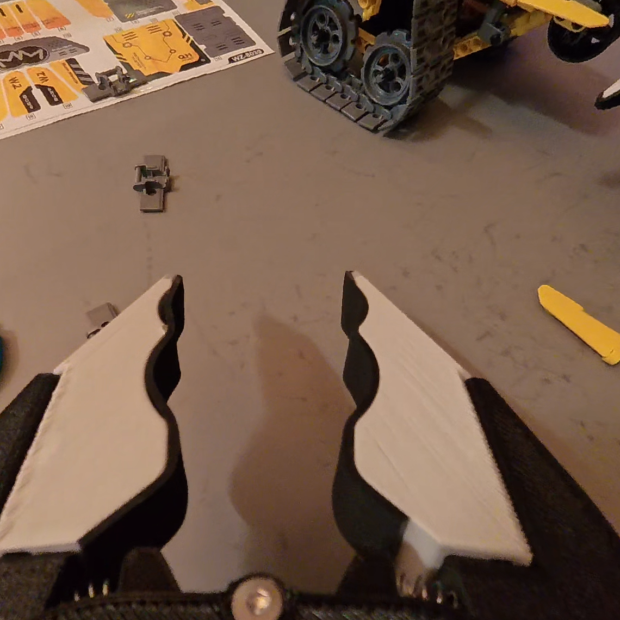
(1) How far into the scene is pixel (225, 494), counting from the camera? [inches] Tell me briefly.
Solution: 6 inches from the camera.
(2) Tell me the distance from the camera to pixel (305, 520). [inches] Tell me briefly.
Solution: About 6 inches.
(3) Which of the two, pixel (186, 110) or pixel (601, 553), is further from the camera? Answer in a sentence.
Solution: Pixel (186, 110) is the farther one.
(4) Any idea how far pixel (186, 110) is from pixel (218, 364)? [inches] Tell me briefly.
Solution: Straight line: 6 inches.
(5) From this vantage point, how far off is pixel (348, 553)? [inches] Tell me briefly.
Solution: Approximately 6 inches.
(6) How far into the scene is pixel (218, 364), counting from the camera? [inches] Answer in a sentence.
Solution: It's 7 inches away.
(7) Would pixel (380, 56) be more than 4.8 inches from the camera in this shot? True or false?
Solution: true
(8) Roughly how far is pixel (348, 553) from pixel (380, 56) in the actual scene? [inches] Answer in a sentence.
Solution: They're about 10 inches apart.
